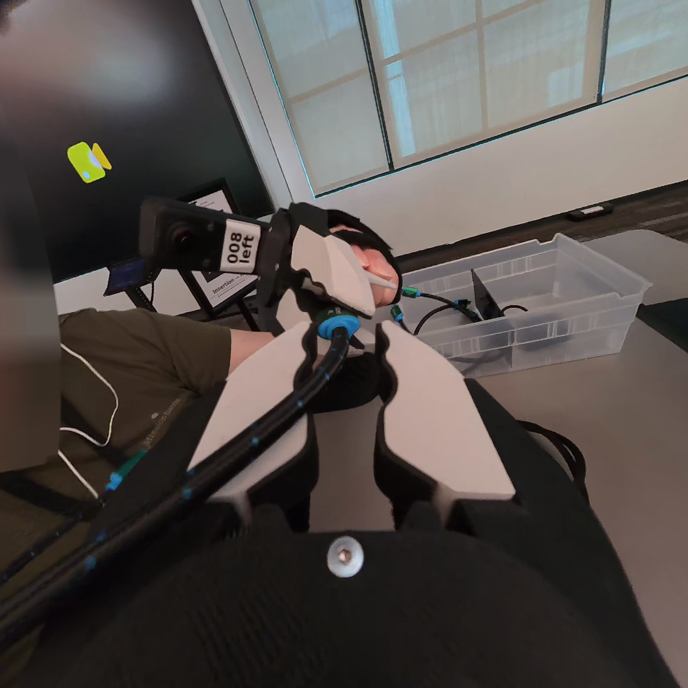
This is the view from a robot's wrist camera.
At what distance from the camera does pixel (560, 184) appear (cm)?
=> 248 centimeters
what depth is pixel (569, 1) at
(in cm)
=> 197 centimeters
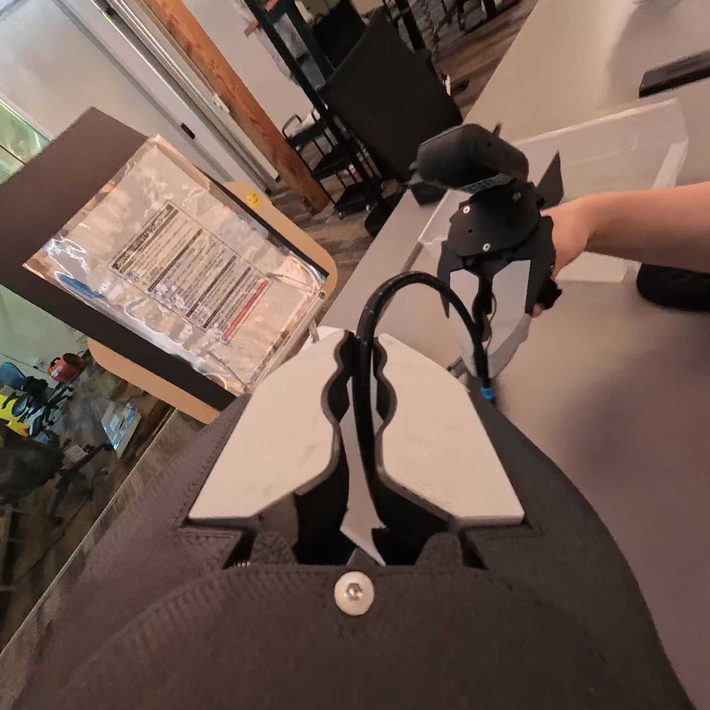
At what distance from the camera does pixel (640, 466) appear (cm)?
=> 31 centimeters
what depth is pixel (692, 163) at
(in cm)
=> 46 centimeters
